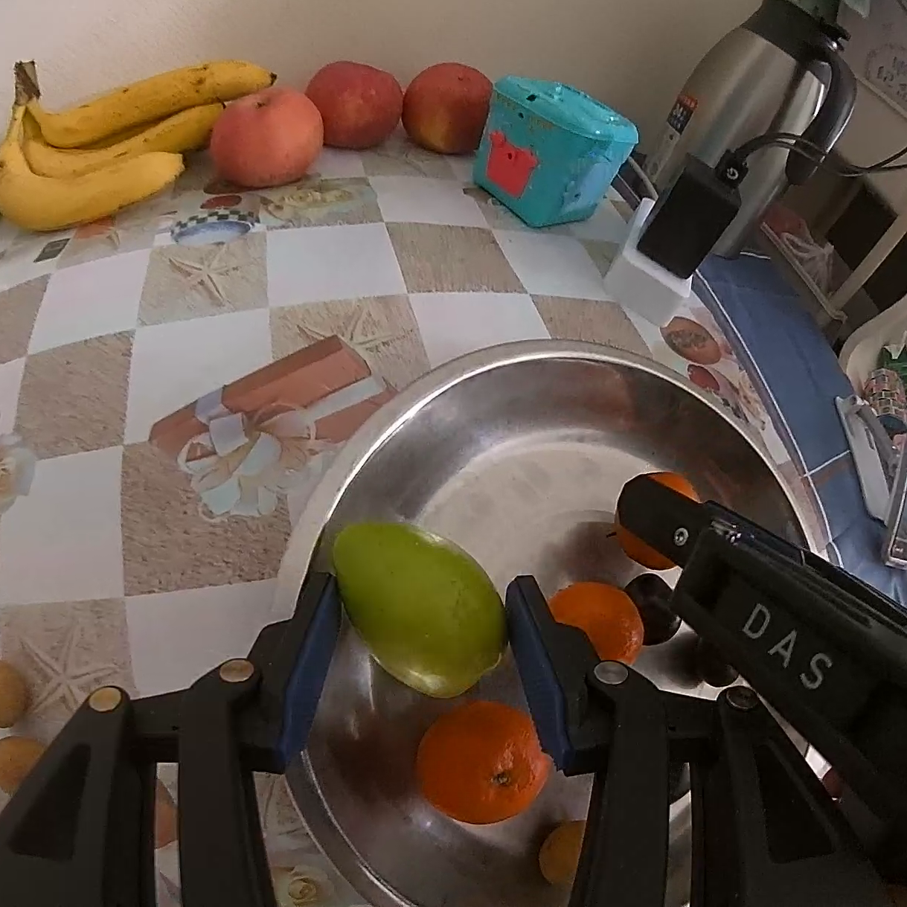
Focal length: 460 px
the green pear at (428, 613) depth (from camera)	10.4 centimetres
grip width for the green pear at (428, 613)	3.5 centimetres
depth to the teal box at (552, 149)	20.8 centimetres
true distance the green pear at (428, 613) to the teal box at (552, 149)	25.0 centimetres
